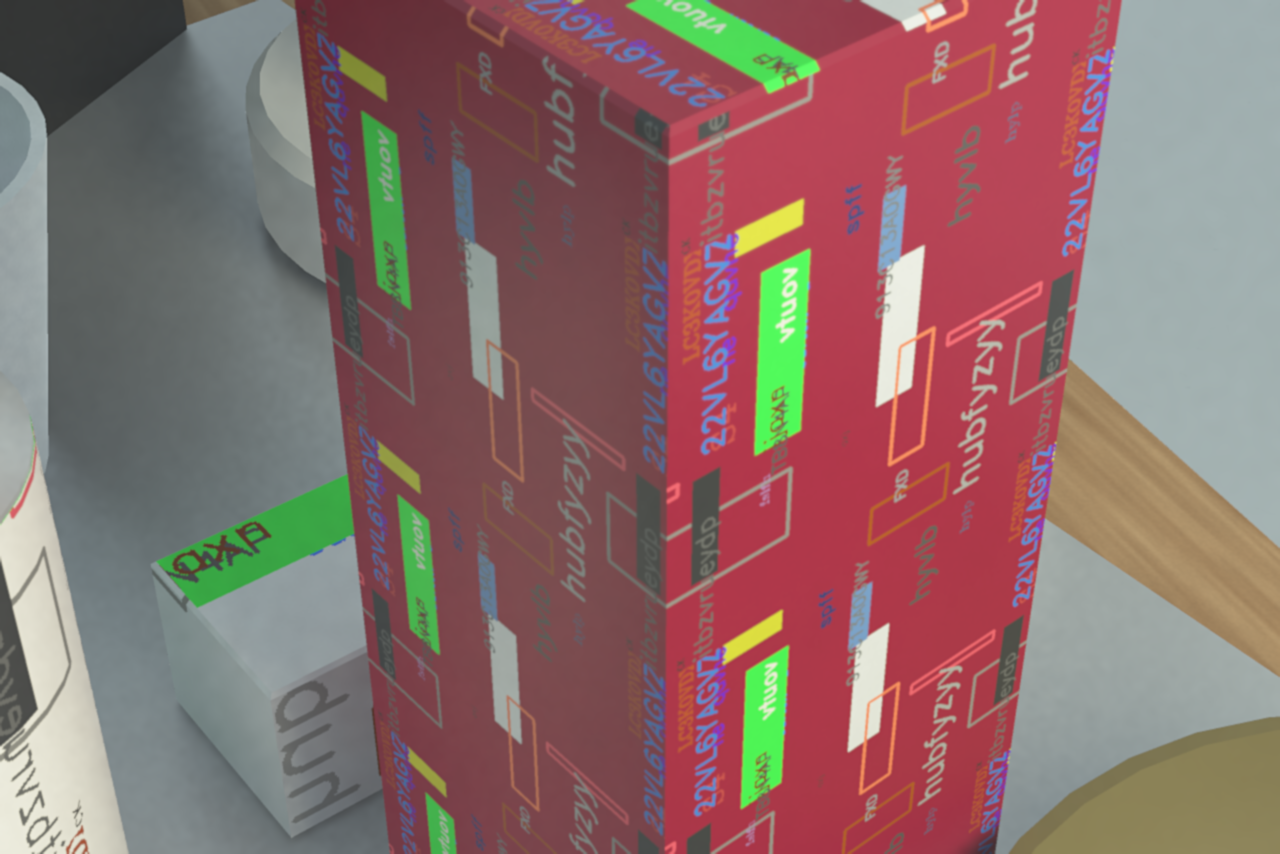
The spot at pixel 1217,351 is at a depth of 2026 millimetres.
From the viewpoint of this photo, the spot at pixel 558,158 is 238 millimetres away.
From the viewpoint of this photo, the spot at pixel 308,754 is 392 millimetres away.
Between the spot at pixel 886,288 and the spot at pixel 1217,351, the distance is 1838 millimetres.
Of the pair the spot at pixel 293,696 and the spot at pixel 886,288, the one farther out is the spot at pixel 293,696.
The camera is separated from the spot at pixel 377,633 by 333 millimetres.
From where the picture was taken, the spot at pixel 615,439 is about 253 millimetres away.
